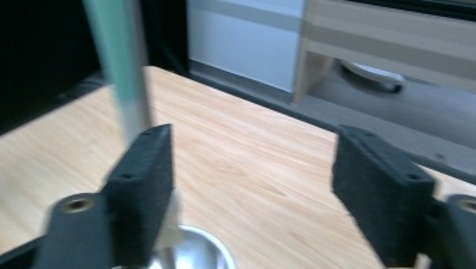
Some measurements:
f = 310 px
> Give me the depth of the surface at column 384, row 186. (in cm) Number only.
7.6
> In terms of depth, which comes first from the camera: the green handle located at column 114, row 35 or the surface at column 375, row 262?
green handle located at column 114, row 35
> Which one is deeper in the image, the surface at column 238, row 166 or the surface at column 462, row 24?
surface at column 462, row 24
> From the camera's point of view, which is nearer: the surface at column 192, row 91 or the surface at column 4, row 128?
surface at column 192, row 91
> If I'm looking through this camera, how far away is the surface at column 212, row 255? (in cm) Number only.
37.7
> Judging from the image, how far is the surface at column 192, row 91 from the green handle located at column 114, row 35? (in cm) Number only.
59.2
